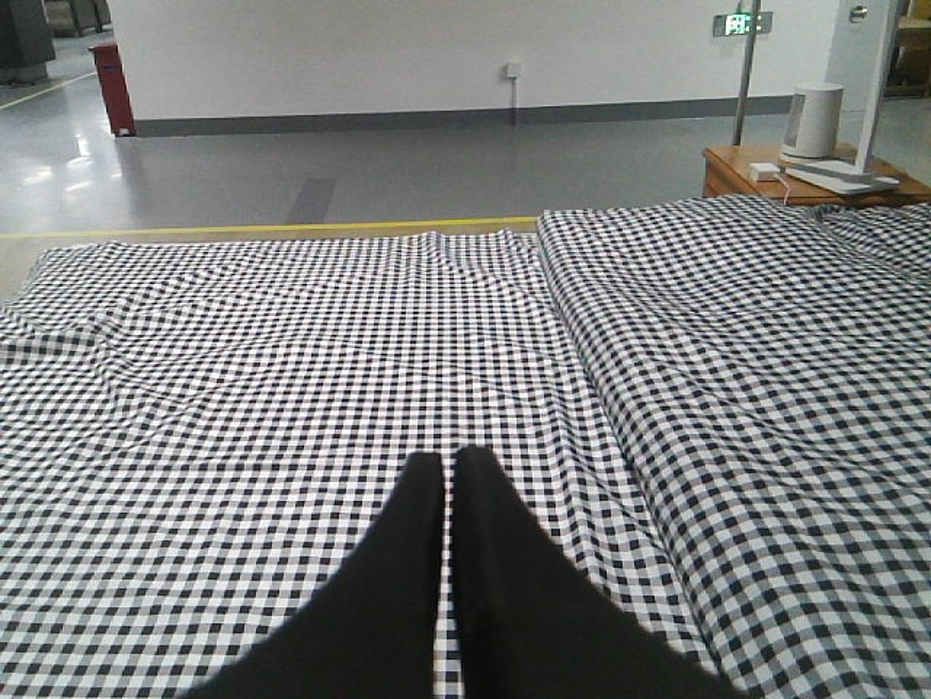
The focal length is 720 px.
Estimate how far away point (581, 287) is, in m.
1.142
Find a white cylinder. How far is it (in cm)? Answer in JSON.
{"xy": [816, 102], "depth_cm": 186.2}
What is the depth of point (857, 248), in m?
1.261
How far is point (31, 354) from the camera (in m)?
1.095
